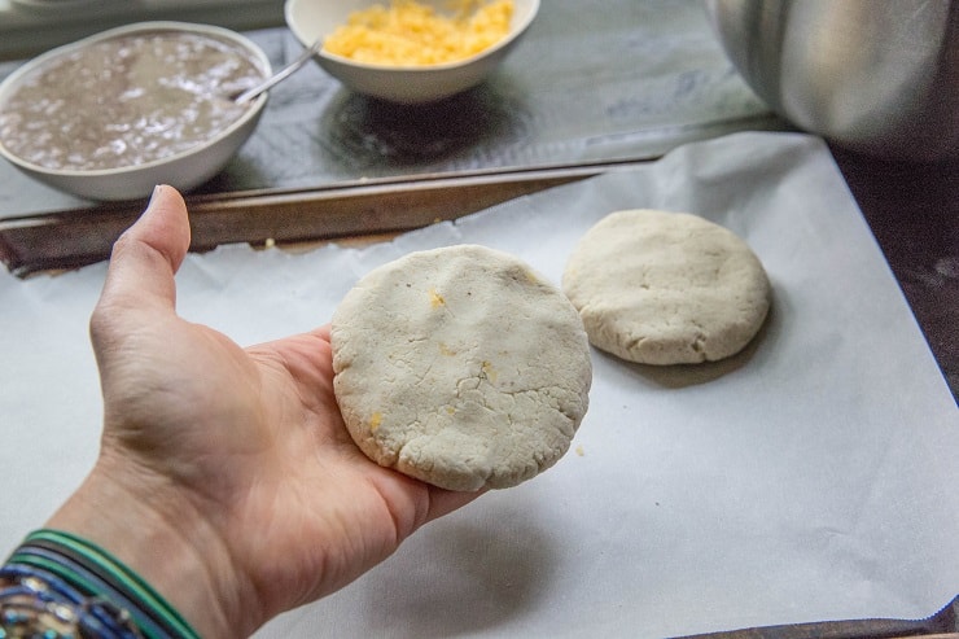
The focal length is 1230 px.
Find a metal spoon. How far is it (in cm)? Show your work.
Location: (279, 74)
Edges: (236, 103), (322, 44)
Apparent size = √((322 − 236)² + (103 − 44)²) = 104 px
True size ≈ 5.9 cm
Depth = focal length × true size ÷ apparent size = 1230 × 5.9 ÷ 104 = 69.8 cm
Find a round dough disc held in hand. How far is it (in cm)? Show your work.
Location: (460, 367)
Edges: (333, 320), (585, 411)
Apparent size = √((585 − 333)² + (411 − 320)²) = 268 px
True size ≈ 11.5 cm
Depth = focal length × true size ÷ apparent size = 1230 × 11.5 ÷ 268 = 52.8 cm
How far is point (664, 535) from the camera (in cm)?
54.1
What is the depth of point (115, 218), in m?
0.670
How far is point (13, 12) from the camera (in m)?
0.831
